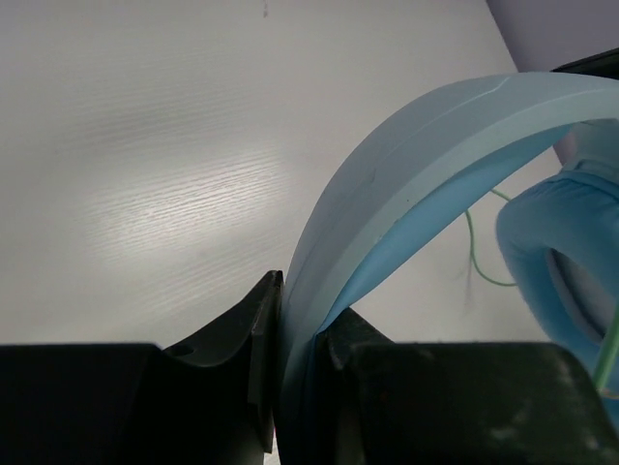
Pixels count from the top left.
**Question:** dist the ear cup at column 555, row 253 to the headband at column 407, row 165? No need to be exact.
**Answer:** 0.12 m.

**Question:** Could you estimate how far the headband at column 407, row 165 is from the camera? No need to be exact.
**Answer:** 0.08 m.

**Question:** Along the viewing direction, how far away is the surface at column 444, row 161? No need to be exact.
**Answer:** 0.08 m.

